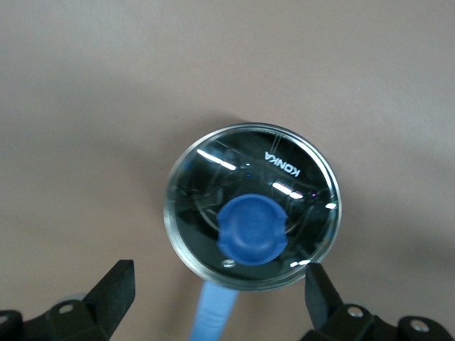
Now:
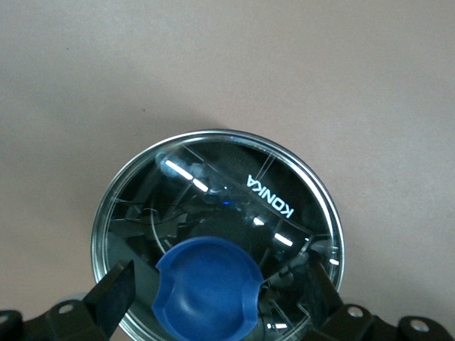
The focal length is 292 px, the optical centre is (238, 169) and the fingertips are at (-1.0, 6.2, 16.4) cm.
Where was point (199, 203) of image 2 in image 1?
[232, 178]
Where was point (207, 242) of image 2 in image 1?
[248, 198]
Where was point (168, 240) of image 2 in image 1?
[210, 208]
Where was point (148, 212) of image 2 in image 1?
[191, 192]
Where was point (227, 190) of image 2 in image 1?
[250, 165]
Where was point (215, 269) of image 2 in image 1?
[255, 214]
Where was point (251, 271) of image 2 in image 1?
[277, 212]
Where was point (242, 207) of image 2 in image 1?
[264, 175]
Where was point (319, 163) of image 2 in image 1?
[316, 134]
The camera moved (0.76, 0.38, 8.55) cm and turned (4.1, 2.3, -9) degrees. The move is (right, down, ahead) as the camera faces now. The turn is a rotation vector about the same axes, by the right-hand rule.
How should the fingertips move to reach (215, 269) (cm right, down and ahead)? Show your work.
Same point in image 1: (255, 214)
Lens distortion: small
Without the rotation = (255, 214) rotated by (-4.1, -2.3, 9) degrees = (234, 237)
Disparity in y = 237 - 269 = -32 px
Pixels from centre = 237 - 169 = 68 px
Depth = (focal length × move down - pixels from centre × move ahead) / disparity = (292 × 0.38 - 68 × 8.55) / (-32) = (110.96 - 581.4) / (-32) = -470.44 / (-32) = 14.7 cm
Right of the camera = (x - centre x) × depth / focal length = (215 - 238) × 14.7 / 292 = -1.2 cm
Down from the camera = (y - centre y) × depth / focal length = (269 - 169) × 14.7 / 292 = 5.0 cm
Offset = (right, down, depth) - fingertips = (-1.2, 5.0, 14.7) - (-1.0, 6.2, 16.4) = (-0.2, -1.2, -1.7) cm
Between the fingers? maybe
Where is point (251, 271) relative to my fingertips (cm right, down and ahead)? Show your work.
Same point in image 1: (277, 212)
Lens distortion: small
Without the rotation = (277, 212) rotated by (-4.1, -2.3, 9) degrees = (257, 238)
Disparity in y = 238 - 271 = -33 px
Pixels from centre = 238 - 169 = 69 px
Depth = (focal length × move down - pixels from centre × move ahead) / disparity = (292 × 0.38 - 69 × 8.55) / (-33) = (110.96 - 589.95) / (-33) = -478.99 / (-33) = 14.5 cm
Right of the camera = (x - centre x) × depth / focal length = (251 - 238) × 14.5 / 292 = 0.6 cm
Down from the camera = (y - centre y) × depth / focal length = (271 - 169) × 14.5 / 292 = 5.1 cm
Offset = (right, down, depth) - fingertips = (0.6, 5.1, 14.5) - (-1.0, 6.2, 16.4) = (1.6, -1.1, -1.9) cm
Between the fingers? maybe
